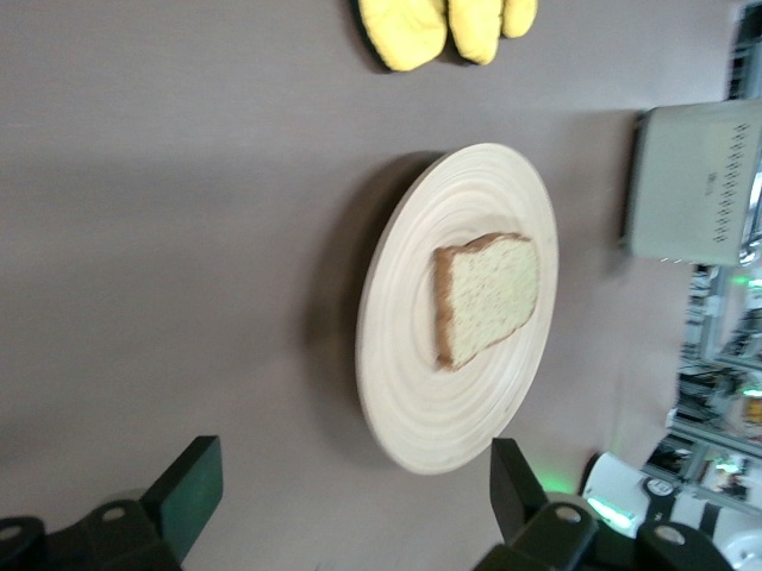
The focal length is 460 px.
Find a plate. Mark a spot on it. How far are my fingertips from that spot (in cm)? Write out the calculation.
Where the fingertips would meet: at (355, 464), depth ≈ 16.4 cm
Plate: at (432, 416), depth ≈ 42.6 cm
Forward = object depth - fingertip depth = 42.6 - 16.4 = 26.2 cm
Right of the fingertips ≈ 5.5 cm
Down from the fingertips ≈ 5.4 cm
Straight-line distance = √(forward² + right² + down²) = √(26.2² + 5.5² + 5.4²) = 27.3 cm
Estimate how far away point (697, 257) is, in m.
0.716
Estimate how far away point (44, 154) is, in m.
0.209
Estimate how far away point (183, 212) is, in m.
0.259
